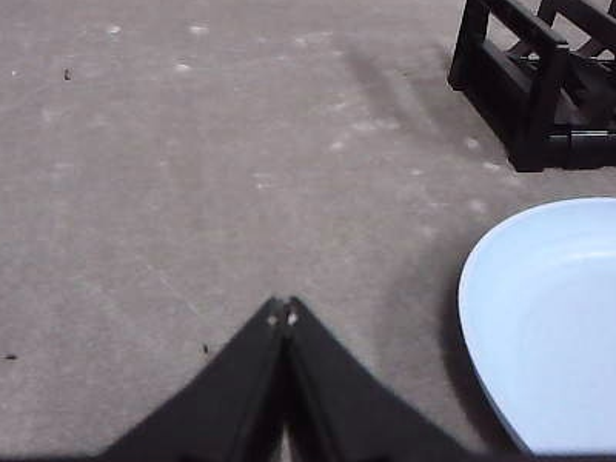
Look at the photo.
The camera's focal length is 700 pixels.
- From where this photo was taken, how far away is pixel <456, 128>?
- 0.440 meters
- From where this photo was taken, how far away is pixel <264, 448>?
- 0.107 meters
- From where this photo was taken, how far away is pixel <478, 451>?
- 0.250 meters
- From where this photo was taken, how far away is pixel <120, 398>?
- 0.252 meters
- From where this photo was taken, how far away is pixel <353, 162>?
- 0.395 meters
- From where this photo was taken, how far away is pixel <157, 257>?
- 0.314 meters
